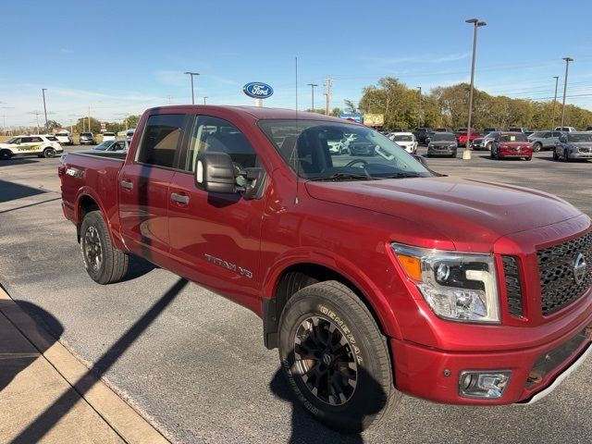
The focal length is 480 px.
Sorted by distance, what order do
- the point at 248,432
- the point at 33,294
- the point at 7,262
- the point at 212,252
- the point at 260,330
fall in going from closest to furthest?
the point at 248,432
the point at 212,252
the point at 260,330
the point at 33,294
the point at 7,262

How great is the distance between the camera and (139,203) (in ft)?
14.1

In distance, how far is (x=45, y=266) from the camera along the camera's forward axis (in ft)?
20.1

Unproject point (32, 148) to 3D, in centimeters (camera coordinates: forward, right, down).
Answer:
(3766, -2051, -573)

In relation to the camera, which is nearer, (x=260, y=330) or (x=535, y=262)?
(x=535, y=262)

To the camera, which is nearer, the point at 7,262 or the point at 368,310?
the point at 368,310

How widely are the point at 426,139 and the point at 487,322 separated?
170 feet

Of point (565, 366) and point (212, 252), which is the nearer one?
point (565, 366)

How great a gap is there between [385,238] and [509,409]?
1.53 metres

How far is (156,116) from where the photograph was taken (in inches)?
175

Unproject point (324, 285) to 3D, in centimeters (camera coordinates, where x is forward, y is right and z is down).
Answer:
(265, 15, 35)

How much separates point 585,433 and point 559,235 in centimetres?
116

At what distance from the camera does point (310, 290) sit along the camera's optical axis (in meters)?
2.70

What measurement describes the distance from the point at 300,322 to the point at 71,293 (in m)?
3.27

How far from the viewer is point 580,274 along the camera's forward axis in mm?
2678

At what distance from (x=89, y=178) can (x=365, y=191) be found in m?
3.51

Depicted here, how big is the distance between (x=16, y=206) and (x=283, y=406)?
11005mm

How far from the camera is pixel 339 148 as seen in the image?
3.68 metres

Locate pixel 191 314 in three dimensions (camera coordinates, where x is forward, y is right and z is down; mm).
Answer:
(4512, -980, 860)

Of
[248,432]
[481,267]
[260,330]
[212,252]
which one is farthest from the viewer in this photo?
[260,330]

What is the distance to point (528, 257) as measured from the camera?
2.28 metres

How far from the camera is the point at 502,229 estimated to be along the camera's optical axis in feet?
7.59

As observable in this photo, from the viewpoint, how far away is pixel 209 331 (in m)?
4.13
